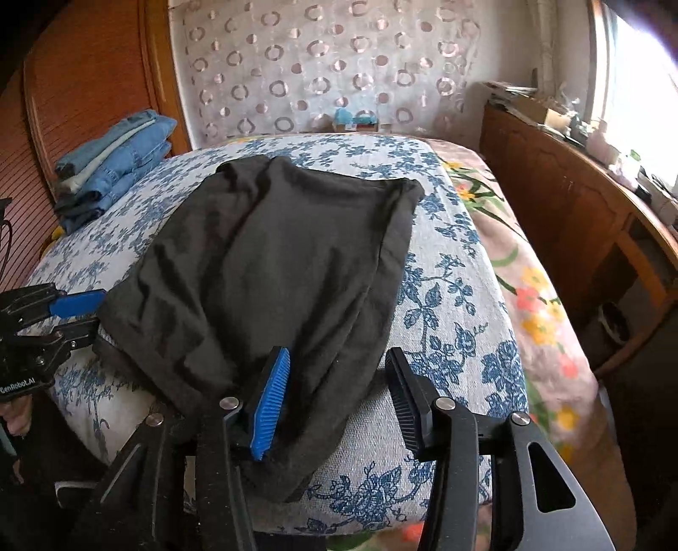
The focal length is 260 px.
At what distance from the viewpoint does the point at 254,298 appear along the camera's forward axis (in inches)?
6.10

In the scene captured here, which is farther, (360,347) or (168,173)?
(168,173)

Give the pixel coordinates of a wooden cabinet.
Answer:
(571, 203)

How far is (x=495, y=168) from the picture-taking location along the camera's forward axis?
4.698ft

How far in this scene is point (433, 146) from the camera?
3.576 ft

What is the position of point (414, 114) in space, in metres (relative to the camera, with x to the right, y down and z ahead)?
(0.575, -1.302, 1.551)

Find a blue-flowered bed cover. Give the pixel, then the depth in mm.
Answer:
(445, 296), 161 mm

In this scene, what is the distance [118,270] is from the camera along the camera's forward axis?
205 mm

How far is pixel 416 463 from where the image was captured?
0.318ft

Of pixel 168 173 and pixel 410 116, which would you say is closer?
pixel 168 173

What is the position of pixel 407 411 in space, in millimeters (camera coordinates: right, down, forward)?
(25, 40, 83)

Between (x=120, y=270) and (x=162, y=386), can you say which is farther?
(x=120, y=270)

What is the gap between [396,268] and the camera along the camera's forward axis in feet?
0.569

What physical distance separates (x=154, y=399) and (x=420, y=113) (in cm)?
209.5

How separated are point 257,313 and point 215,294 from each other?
34 millimetres

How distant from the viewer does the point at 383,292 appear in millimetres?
159

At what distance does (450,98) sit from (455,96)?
4.5 cm

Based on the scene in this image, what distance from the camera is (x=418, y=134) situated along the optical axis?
1.659 meters

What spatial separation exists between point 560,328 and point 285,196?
56.9 cm
